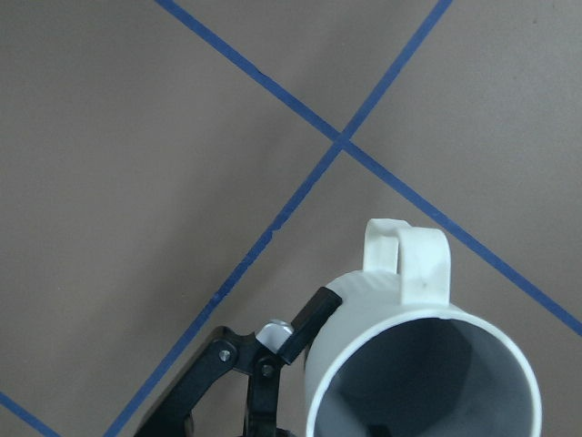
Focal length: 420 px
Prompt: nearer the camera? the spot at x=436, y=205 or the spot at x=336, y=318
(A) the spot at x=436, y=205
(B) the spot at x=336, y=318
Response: (B) the spot at x=336, y=318

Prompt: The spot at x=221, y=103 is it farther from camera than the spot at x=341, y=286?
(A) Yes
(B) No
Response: (A) Yes

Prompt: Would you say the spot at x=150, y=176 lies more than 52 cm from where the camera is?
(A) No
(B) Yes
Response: (A) No

